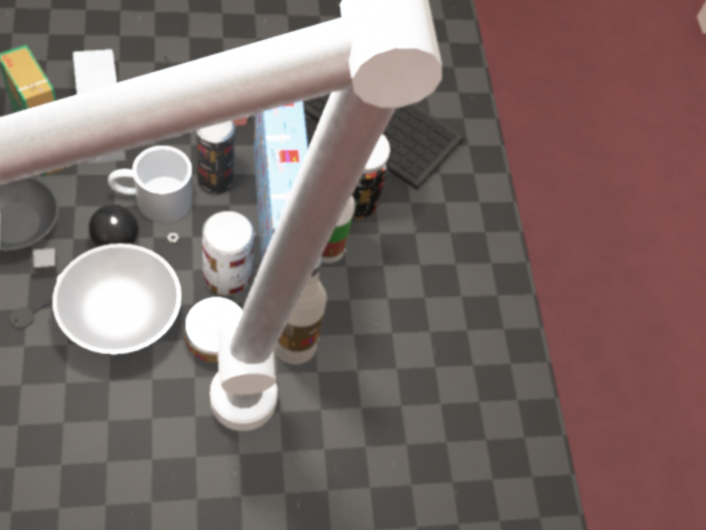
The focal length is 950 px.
* **estimated 3D distance, the can located at [215, 158] to the key located at [26, 315]:** 0.33 meters.
* **the ball located at [114, 226] camera range:** 1.29 meters.
* **shallower of the mug located at [159, 176] and the spot at pixel [227, 354]:** The spot at pixel [227, 354].
* **the spot at pixel [2, 318] distance from lens:** 1.27 meters.
* **the spot at pixel [88, 378] compared to the spot at pixel [482, 80], nearer:** The spot at pixel [88, 378].
* **camera depth of the can located at [215, 158]:** 1.33 meters.
* **the key located at [26, 315] depth value:** 1.27 meters.
* **depth reading for the spot at pixel [280, 343]:** 1.25 meters.
